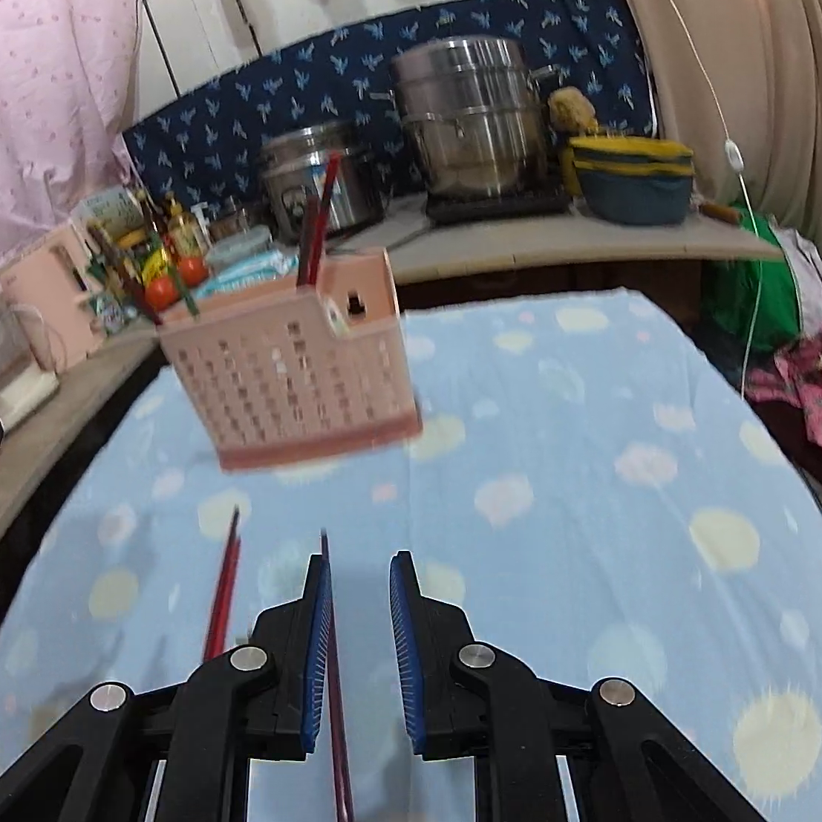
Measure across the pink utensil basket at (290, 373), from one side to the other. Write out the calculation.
True size ≈ 15.3 cm
Opposite edges: (270, 281), (309, 459)
Size in pixels = √((309 − 270)² + (459 − 281)²) = 182 px
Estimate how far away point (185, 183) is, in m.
1.125
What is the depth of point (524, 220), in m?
0.723
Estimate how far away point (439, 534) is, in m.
0.293
